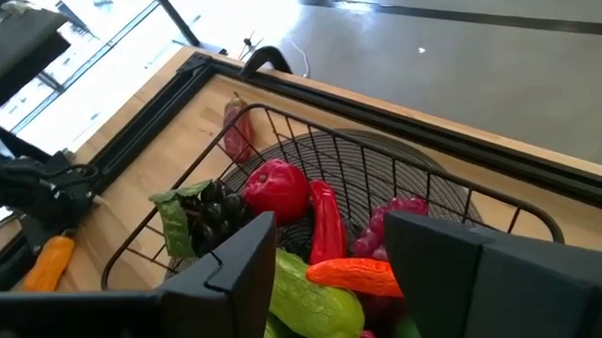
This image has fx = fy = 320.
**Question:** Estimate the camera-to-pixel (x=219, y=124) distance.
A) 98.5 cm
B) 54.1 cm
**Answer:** B)

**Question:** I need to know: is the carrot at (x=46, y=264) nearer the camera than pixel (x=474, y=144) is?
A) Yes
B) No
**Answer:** B)

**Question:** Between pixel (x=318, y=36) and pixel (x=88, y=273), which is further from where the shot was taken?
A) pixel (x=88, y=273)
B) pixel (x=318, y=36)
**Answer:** B)

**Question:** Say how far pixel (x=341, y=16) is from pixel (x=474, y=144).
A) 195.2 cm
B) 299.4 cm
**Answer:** A)

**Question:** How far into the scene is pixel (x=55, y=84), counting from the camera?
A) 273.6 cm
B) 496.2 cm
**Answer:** A)

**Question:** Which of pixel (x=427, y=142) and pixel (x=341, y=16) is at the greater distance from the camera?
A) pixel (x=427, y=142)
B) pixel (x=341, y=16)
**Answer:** B)

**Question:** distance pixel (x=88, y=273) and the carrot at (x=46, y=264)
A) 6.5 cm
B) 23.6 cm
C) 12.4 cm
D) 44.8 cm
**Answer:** A)

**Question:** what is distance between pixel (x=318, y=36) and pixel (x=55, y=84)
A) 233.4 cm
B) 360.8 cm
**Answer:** A)

